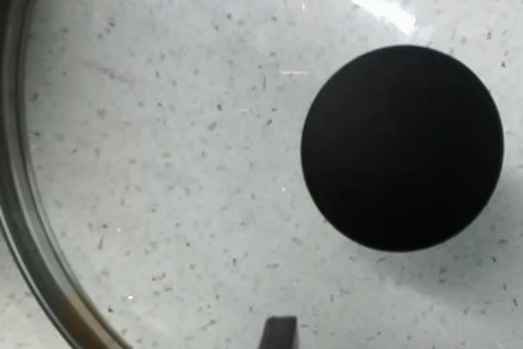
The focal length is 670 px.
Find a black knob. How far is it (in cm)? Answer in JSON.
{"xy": [401, 149], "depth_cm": 18.2}
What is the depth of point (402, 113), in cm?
18.0
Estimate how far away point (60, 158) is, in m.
0.25
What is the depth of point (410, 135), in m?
0.18
